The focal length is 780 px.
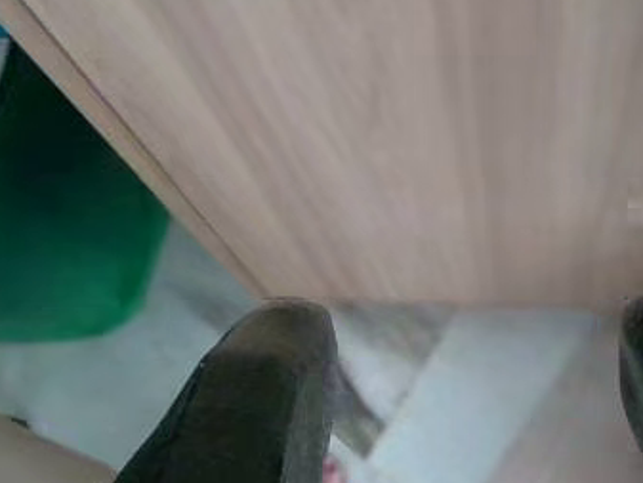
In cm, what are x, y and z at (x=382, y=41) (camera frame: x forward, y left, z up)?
(37.8, -3.0, 9.6)

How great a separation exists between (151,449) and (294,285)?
0.65 metres

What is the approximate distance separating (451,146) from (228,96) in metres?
0.13

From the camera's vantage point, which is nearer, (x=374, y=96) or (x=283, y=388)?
(x=283, y=388)

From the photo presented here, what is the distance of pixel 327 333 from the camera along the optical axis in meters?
0.10

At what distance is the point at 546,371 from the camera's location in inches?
28.78

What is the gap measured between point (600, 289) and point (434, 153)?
0.25m

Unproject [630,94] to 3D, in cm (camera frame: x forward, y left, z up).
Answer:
(38.2, -15.7, 7.5)

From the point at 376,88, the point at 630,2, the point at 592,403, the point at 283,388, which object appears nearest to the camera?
the point at 283,388

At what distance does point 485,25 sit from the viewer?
356 millimetres

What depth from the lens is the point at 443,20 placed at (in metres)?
0.36

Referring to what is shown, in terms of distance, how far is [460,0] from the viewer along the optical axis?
344 millimetres

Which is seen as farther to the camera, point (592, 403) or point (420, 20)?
point (592, 403)

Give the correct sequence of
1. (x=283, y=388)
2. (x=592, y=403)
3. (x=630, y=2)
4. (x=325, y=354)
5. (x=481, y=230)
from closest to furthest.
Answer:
(x=283, y=388) < (x=325, y=354) < (x=630, y=2) < (x=481, y=230) < (x=592, y=403)

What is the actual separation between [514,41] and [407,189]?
0.16 m

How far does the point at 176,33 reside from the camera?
1.301 feet

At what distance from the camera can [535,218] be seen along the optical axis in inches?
20.52

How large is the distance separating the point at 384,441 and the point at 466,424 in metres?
0.08

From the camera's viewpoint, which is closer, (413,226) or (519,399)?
(413,226)

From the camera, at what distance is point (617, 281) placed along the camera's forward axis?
60.3cm

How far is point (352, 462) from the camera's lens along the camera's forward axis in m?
0.74

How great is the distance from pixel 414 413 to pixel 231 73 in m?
0.44

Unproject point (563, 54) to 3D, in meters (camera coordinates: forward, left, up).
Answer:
(0.365, -0.116, 0.090)
